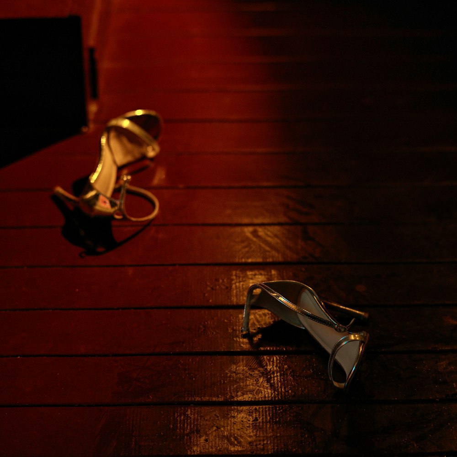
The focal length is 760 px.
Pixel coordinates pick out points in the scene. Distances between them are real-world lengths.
point 92,201 to point 163,338 straight line = 28.4 centimeters.
the silver high heel shoe at 314,321 camera distance = 111.9 centimeters.
depth at point 163,338 = 113.8 centimeters.
